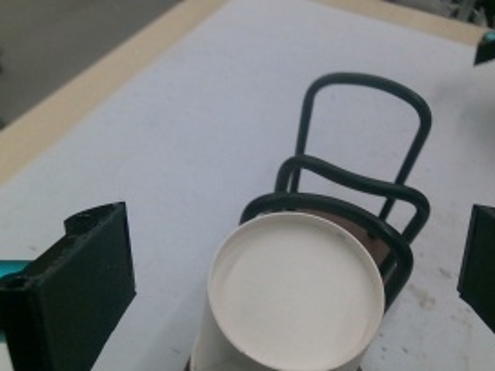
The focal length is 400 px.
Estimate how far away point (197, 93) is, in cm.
40.7
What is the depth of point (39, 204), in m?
0.303
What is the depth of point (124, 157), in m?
0.342
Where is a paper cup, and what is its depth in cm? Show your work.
Location: (293, 313)
Edge pixels: (210, 283), (363, 354)
Size in the image = sqrt((363 - 210)**2 + (354 - 283)**2) = 169 px
Physical size ~ 4.9 cm
Depth = focal length * physical size / size in the image = 400 * 4.9 / 169 = 11.6 cm
